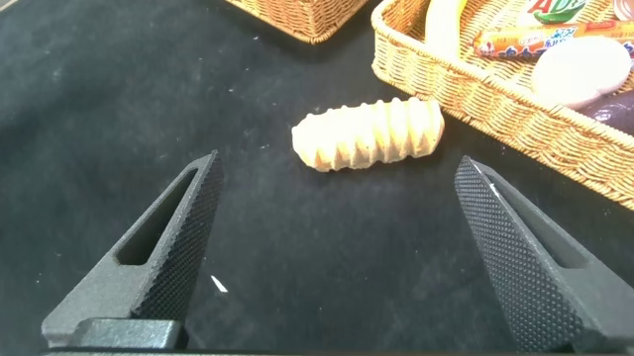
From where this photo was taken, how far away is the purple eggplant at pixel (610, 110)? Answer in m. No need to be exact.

0.25 m

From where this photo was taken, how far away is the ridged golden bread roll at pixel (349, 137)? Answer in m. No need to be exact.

0.30 m

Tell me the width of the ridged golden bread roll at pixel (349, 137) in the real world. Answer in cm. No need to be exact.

6 cm

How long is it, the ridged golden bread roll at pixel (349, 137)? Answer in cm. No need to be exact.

14 cm

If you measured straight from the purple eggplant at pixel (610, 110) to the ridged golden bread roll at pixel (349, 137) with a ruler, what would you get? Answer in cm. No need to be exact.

21 cm

